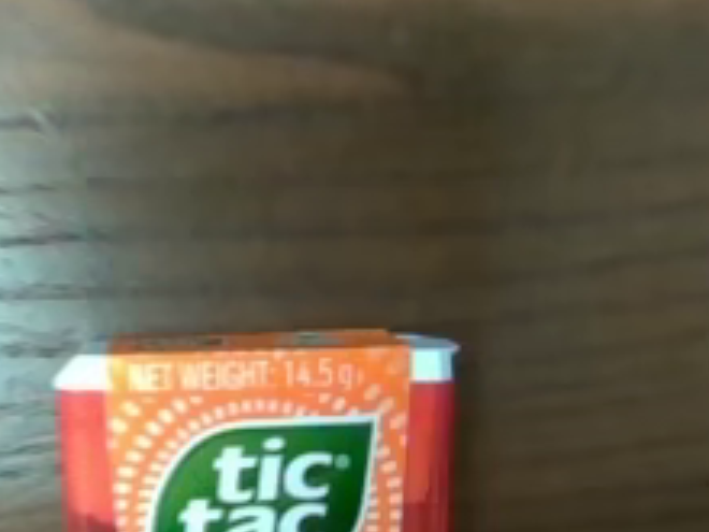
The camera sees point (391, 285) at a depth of 11.7 centimetres.
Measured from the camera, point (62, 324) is 10.9 centimetres away.
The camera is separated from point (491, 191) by 11.9 centimetres.
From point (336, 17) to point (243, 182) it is 2.0 centimetres.
